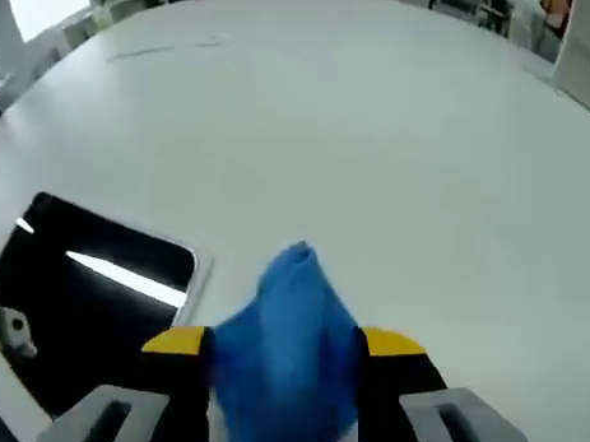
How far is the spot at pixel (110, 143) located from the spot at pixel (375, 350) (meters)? ~0.295 m
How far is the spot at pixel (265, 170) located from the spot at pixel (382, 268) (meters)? ~0.110 m
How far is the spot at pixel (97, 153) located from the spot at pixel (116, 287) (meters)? ~0.169 m
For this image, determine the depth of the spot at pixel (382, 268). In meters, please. ~0.158 m
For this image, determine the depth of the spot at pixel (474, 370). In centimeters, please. ~11.8 cm
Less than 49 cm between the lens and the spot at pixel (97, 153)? yep
